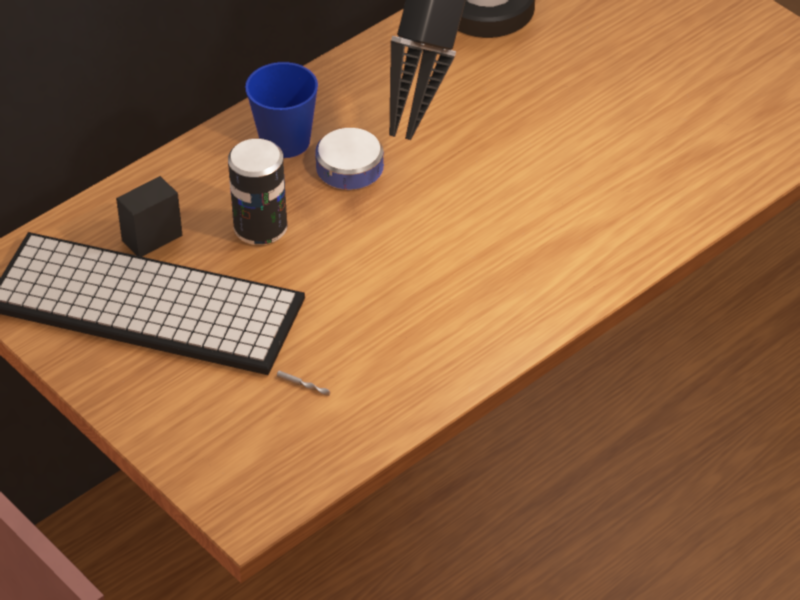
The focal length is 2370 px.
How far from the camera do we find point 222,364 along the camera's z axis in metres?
2.744

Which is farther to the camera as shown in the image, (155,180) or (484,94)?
(484,94)

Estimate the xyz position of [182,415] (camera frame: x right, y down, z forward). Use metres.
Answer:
(-0.248, 0.132, 2.694)

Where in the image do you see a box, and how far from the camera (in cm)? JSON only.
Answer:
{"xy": [149, 216], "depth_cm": 283.8}

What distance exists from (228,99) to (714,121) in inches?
32.24

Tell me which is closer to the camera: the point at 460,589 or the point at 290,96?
the point at 290,96

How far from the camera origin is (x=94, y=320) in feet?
9.110

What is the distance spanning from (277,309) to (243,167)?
174mm

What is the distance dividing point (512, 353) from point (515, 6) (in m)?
0.597

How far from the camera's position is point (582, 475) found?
382.6 cm

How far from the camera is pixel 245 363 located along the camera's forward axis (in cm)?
273.2

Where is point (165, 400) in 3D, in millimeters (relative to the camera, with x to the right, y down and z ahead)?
(-269, 115, 2711)

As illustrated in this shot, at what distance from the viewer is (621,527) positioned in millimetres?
3751

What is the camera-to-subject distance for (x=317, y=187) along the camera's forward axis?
116.35 inches

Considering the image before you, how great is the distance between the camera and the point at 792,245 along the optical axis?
4.187 meters

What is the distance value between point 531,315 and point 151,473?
1.620 feet

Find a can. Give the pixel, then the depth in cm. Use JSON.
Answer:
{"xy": [257, 191], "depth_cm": 281.5}

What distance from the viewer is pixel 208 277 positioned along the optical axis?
9.264 feet

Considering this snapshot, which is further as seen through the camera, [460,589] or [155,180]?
[460,589]
